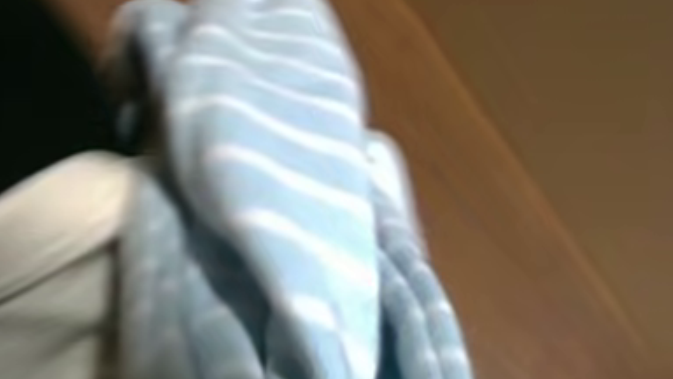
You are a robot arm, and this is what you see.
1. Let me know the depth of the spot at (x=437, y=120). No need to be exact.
Looks like 43 centimetres.
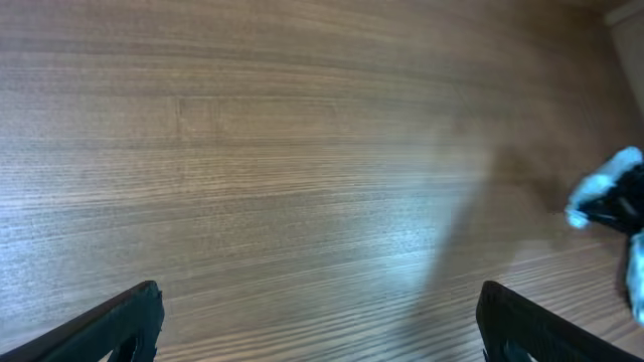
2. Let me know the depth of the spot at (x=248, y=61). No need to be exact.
Looks like 35 centimetres.
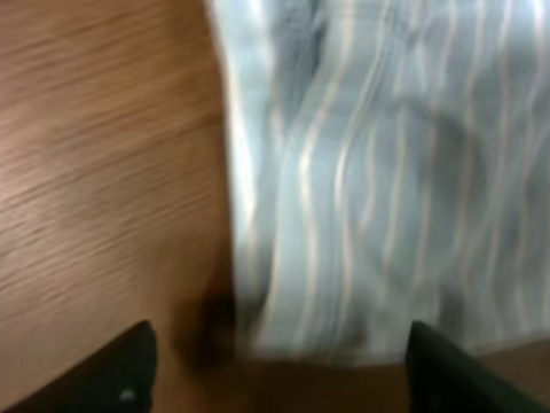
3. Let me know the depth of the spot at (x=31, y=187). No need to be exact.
Looks like 10 centimetres.
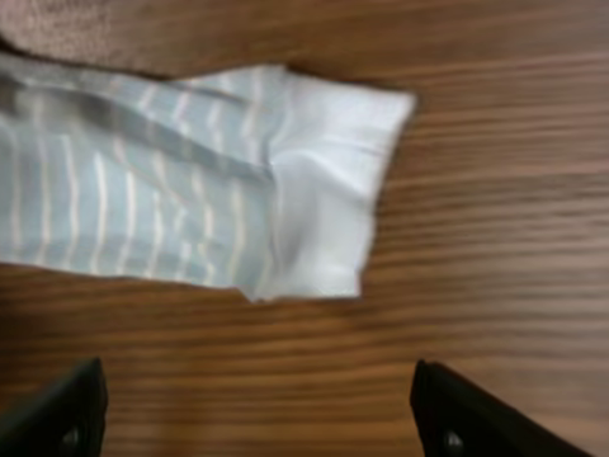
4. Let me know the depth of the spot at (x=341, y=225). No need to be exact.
Looks like 13 centimetres.
